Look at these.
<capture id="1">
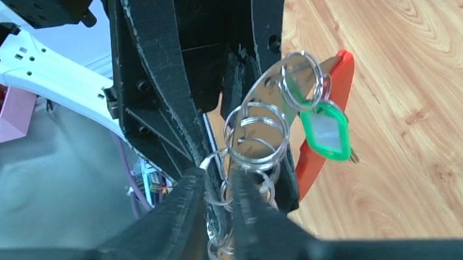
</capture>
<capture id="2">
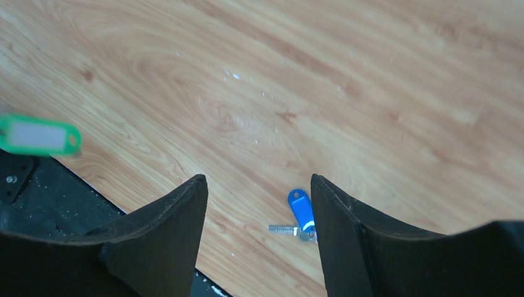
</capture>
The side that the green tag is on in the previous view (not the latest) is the right.
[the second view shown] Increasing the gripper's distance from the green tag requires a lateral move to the right.
